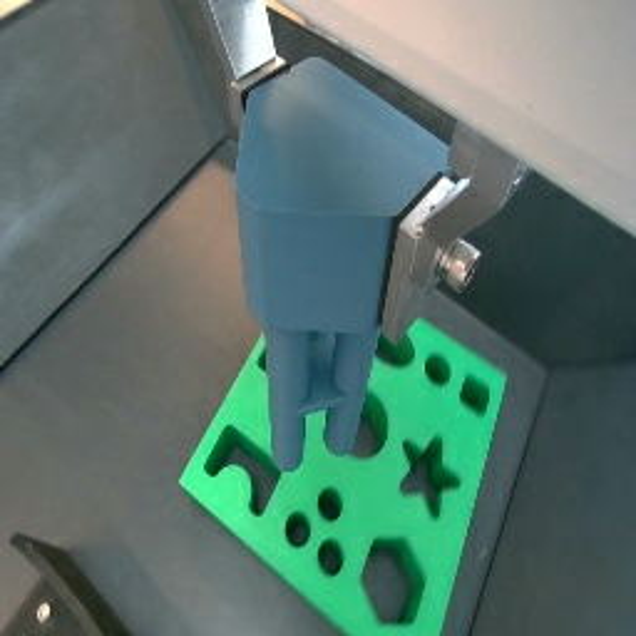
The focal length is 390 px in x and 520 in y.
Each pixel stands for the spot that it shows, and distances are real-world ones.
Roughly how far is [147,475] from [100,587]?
7.9cm

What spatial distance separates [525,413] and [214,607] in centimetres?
35.4

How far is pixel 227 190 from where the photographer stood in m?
0.538

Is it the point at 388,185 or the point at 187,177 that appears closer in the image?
the point at 388,185

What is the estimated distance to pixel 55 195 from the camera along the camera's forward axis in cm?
44.5

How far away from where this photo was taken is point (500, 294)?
0.445 m

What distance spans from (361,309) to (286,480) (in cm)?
23.1

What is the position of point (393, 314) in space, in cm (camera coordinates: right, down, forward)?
(2.8, -0.1, 13.3)

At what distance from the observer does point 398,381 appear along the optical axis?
38.2 centimetres

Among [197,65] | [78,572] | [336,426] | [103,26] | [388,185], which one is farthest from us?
[197,65]

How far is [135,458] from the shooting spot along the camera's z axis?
1.279 ft

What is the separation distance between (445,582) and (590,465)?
166 millimetres

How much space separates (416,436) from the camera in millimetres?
360

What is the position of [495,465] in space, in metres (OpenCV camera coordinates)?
(0.194, 0.116, 0.404)

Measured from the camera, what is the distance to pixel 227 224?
1.685 ft

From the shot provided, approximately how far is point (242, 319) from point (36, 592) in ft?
0.881

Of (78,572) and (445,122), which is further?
(445,122)

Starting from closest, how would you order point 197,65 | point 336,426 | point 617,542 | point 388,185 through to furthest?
1. point 388,185
2. point 336,426
3. point 617,542
4. point 197,65

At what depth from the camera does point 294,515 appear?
1.106 feet

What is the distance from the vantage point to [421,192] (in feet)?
0.401

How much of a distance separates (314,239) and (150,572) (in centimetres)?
33.4

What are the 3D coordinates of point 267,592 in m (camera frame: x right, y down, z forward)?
(-0.040, 0.186, 0.348)

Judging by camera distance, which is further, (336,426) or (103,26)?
(103,26)
